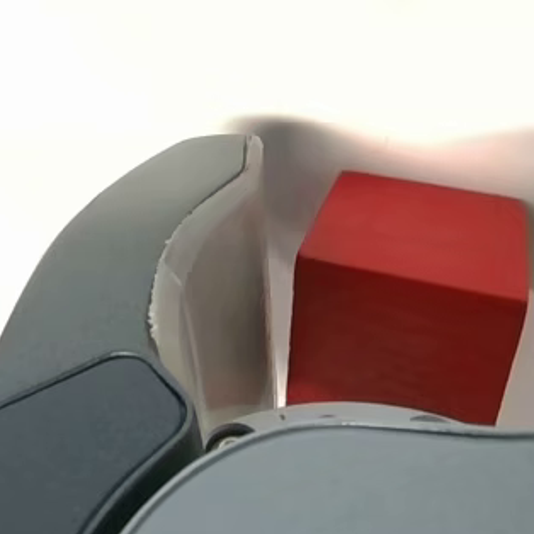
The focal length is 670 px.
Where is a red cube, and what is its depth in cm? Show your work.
Position in the image: (409, 271)
Edge pixels: (295, 285), (525, 309)
Span in the image = √((525 - 295)² + (309 - 285)²) = 231 px
Real span ≈ 3.9 cm
Distance = focal length × real span / span in the image = 670 × 3.9 / 231 = 11.3 cm
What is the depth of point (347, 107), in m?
0.147
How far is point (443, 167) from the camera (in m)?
0.147
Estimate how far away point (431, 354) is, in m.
0.118
